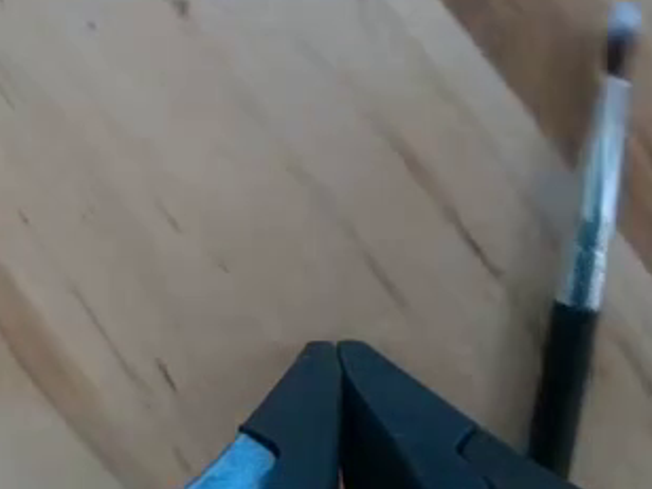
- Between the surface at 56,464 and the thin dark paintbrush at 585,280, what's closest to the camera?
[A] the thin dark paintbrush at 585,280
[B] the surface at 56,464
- A
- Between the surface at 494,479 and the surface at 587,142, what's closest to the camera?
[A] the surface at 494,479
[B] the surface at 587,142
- A
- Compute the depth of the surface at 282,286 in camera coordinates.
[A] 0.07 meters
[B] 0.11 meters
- B
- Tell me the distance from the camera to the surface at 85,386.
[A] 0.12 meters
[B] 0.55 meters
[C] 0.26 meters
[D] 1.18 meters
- A
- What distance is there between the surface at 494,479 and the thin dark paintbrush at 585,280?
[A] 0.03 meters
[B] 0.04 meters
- B
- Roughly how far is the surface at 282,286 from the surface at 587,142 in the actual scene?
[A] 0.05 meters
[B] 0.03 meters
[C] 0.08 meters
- A
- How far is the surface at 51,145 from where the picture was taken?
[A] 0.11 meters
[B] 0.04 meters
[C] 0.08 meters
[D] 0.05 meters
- A
